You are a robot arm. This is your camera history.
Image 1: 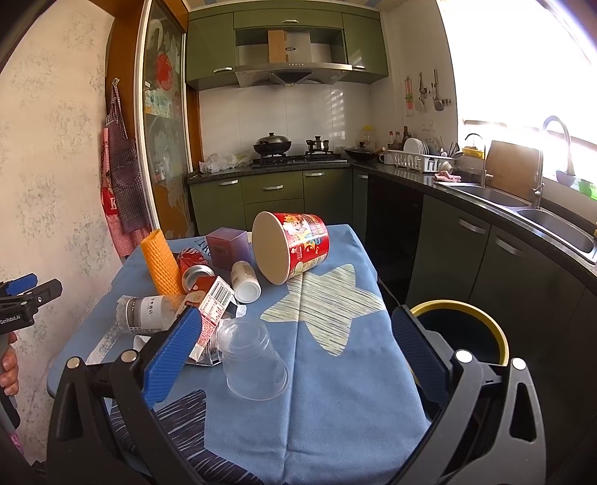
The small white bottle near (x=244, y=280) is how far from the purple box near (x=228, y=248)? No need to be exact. About 12 centimeters.
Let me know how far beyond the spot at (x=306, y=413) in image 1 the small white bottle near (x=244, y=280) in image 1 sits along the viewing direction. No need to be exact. About 17 centimeters.
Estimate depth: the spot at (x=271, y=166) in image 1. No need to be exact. About 164 centimeters.
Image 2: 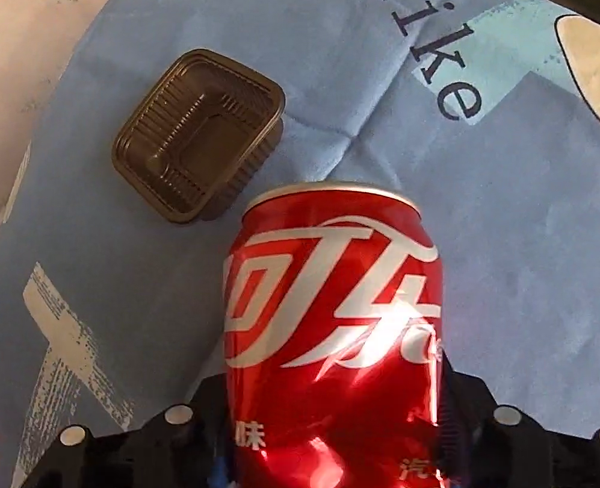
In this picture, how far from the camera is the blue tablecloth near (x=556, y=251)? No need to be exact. About 13 centimeters.
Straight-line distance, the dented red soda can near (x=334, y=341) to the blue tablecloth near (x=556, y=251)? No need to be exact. About 11 centimeters.
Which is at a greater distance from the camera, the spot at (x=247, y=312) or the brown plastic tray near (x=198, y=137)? The brown plastic tray near (x=198, y=137).
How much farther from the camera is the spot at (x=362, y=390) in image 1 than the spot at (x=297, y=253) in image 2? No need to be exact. 14 centimeters.
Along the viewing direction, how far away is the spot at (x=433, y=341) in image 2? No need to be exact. About 8 centimeters.
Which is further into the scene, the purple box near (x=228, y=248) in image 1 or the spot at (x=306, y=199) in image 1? The spot at (x=306, y=199) in image 1.
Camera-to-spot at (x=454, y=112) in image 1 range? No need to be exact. About 107 centimeters.
